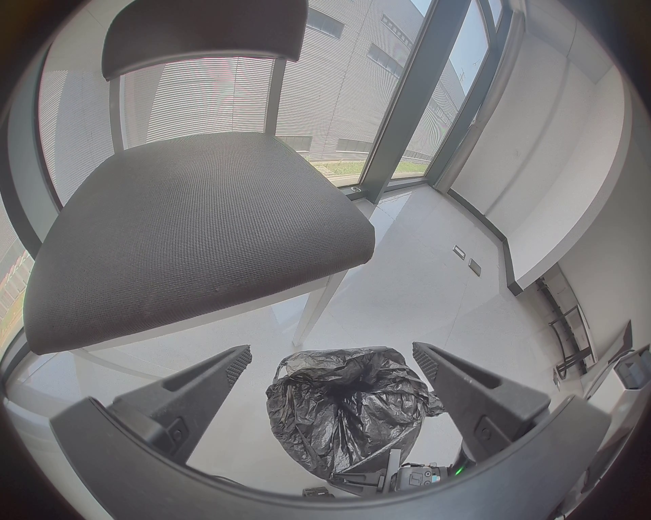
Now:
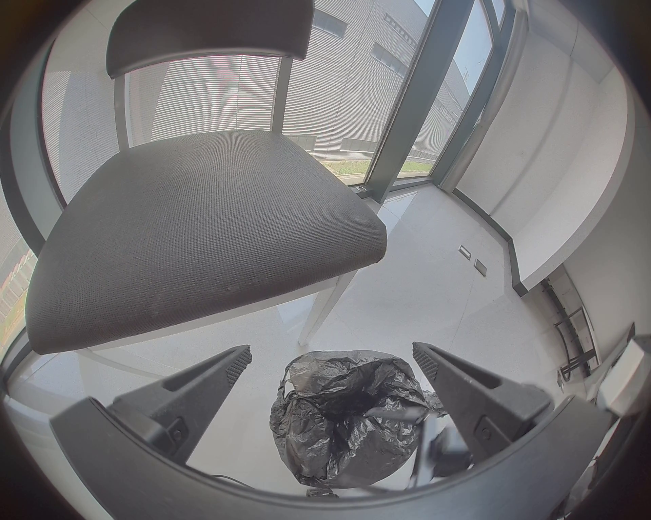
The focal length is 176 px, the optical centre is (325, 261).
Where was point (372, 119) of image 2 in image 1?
[366, 120]
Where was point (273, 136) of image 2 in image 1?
[265, 138]
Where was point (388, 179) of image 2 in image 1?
[383, 179]
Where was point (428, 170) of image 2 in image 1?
[423, 170]
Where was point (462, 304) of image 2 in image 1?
[457, 304]
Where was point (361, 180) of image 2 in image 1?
[356, 180]
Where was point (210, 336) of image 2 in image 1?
[204, 336]
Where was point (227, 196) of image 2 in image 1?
[218, 199]
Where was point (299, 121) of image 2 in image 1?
[295, 122]
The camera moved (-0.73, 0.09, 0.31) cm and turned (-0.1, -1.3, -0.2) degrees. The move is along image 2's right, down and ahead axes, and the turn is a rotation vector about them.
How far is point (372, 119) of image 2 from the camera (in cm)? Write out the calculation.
Match in image 1: (366, 120)
Lens distortion: too large to triangulate
Depth by eye ≈ 75.1 cm
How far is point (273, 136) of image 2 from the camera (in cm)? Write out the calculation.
Match in image 1: (265, 138)
Lens distortion: too large to triangulate
Depth by eye ≈ 27.9 cm
